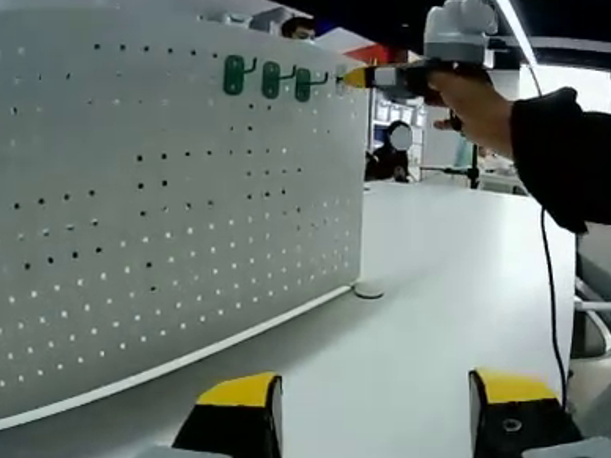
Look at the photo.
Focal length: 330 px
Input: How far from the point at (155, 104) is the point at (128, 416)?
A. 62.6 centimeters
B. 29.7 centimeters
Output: B.
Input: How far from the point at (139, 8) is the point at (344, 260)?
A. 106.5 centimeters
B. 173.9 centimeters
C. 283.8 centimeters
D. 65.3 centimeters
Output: C.
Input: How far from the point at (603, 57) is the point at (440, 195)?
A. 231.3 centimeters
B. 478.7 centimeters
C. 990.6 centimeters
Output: B.
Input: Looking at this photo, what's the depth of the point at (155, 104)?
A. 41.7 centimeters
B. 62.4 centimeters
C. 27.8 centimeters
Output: C.
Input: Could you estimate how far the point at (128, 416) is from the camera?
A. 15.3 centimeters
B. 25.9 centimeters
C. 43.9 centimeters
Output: B.
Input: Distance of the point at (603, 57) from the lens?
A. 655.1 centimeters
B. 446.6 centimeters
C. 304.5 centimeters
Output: C.
